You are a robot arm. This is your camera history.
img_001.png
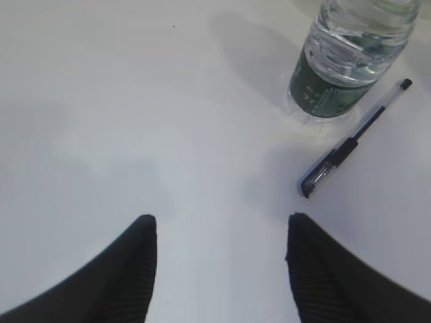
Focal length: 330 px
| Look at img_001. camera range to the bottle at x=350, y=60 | 20.7 cm |
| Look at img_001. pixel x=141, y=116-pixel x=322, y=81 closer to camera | pixel x=322, y=81 |
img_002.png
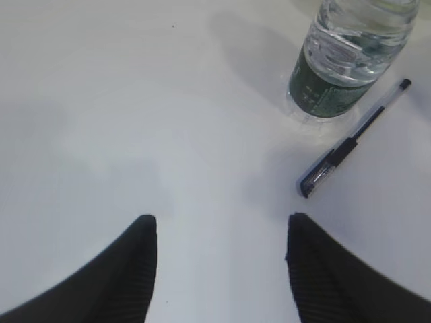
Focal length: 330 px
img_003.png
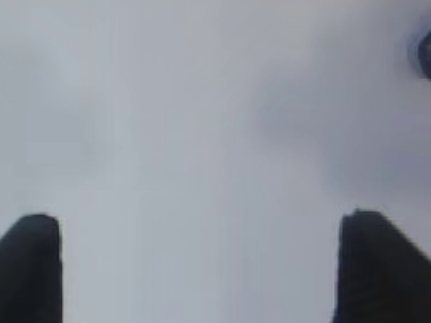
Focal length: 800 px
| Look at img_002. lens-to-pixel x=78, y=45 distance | 33.8 cm |
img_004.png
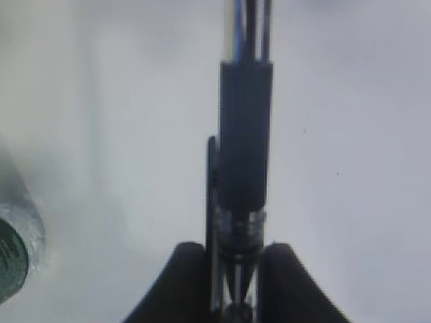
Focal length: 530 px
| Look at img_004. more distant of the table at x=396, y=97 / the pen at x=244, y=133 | the table |
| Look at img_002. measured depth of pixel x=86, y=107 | 31.8 cm |
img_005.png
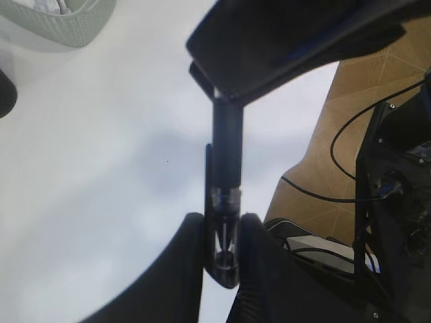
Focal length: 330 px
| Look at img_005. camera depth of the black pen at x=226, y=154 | 9.7 cm |
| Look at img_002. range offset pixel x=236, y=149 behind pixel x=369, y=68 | 9.5 cm |
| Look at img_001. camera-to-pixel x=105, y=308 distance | 7.1 cm |
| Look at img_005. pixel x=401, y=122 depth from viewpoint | 57.5 cm |
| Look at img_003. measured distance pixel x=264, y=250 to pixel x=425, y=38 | 9.2 cm |
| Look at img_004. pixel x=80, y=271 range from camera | 36.7 cm |
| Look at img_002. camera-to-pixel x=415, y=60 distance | 32.5 cm |
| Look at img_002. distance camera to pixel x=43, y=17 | 34.8 cm |
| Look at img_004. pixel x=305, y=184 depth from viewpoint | 33.1 cm |
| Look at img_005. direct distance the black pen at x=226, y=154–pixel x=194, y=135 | 42.8 cm |
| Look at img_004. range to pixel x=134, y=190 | 35.0 cm |
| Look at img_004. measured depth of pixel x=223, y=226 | 10.4 cm |
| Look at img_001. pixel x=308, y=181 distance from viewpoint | 28.9 cm |
